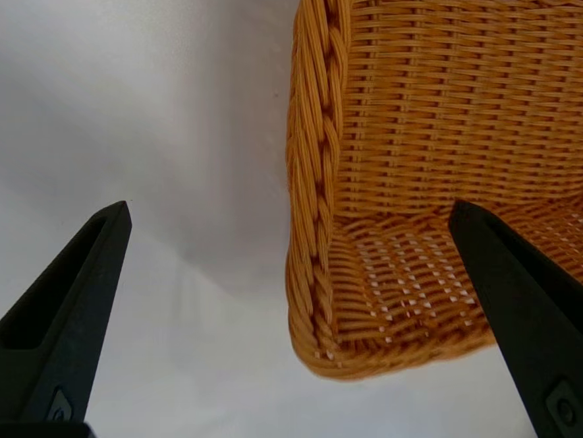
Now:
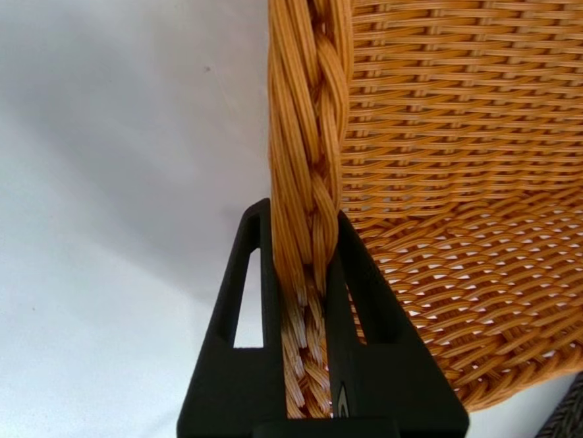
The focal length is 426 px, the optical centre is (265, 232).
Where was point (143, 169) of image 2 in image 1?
[221, 173]
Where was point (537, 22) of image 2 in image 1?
[520, 71]
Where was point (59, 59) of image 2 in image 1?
[173, 84]
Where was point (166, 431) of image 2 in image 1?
[209, 422]
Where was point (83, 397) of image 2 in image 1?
[145, 380]
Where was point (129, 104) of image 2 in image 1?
[218, 120]
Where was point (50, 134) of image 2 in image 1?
[158, 140]
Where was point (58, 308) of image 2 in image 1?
[138, 290]
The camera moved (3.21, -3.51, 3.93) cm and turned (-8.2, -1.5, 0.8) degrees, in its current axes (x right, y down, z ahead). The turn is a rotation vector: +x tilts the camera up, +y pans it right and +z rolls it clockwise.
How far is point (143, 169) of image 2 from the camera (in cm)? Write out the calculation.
Same point in image 1: (221, 173)
Lens distortion: small
With the camera's turn undone = (221, 173) rotated by (8.2, 1.5, -0.8) degrees = (230, 110)
Shift in x = 230 − 143 = 87 px
Pixels from centre = 230 − 265 = -35 px
Depth = (focal length × move right − pixels from centre × move ahead) / shift = (426 × 3.21 − (-35) × 3.93) / 87 = (1367.46 − (-137.55)) / 87 = 1505.01 / 87 = 17.3 cm
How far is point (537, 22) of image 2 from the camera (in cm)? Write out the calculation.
Same point in image 1: (520, 71)
Lens distortion: small
With the camera's turn undone = (520, 71) rotated by (8.2, 1.5, -0.8) degrees = (551, -11)
Shift in y = -11 − 22 = -33 px
Pixels from centre = -11 − 232 = -243 px
Depth = (focal length × move down − pixels from centre × move ahead) / shift = (426 × (-3.51) − (-243) × 3.93) / (-33) = (-1495.26 − (-954.99)) / (-33) = -540.27 / (-33) = 16.4 cm
